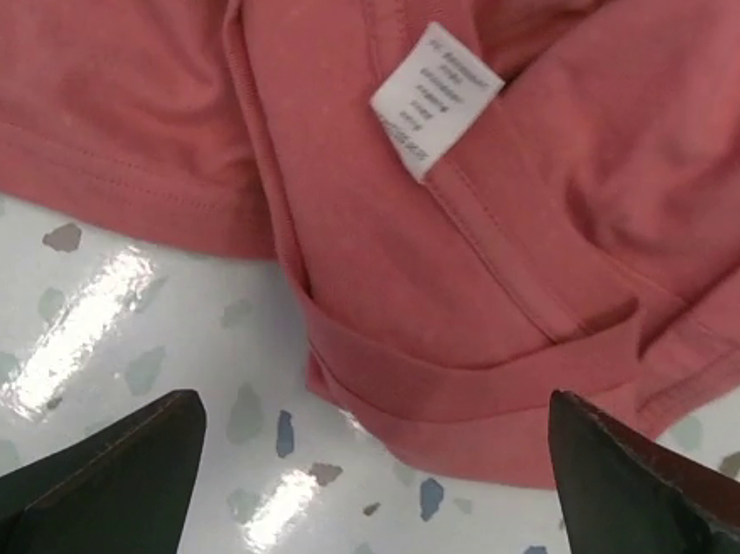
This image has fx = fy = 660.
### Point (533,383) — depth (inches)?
7.9 in

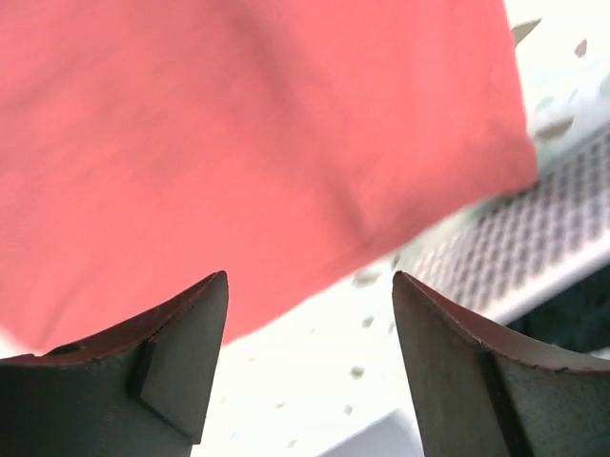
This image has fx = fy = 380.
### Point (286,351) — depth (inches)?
12.8 in

